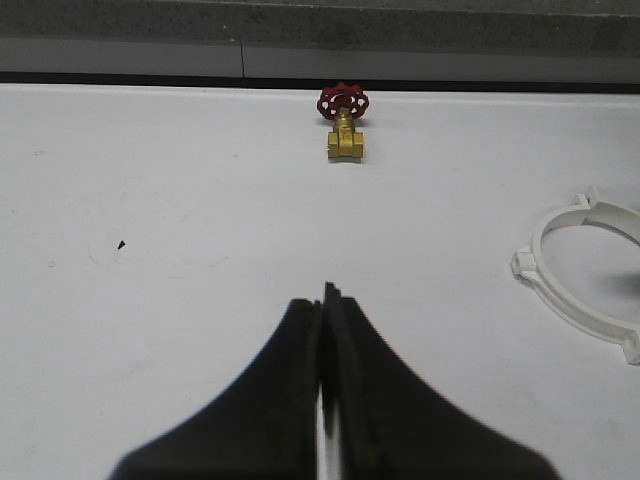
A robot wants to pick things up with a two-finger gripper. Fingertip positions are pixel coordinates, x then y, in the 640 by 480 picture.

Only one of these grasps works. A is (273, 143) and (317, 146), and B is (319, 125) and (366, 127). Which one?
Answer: B

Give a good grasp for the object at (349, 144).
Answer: [[322, 126], [365, 130]]

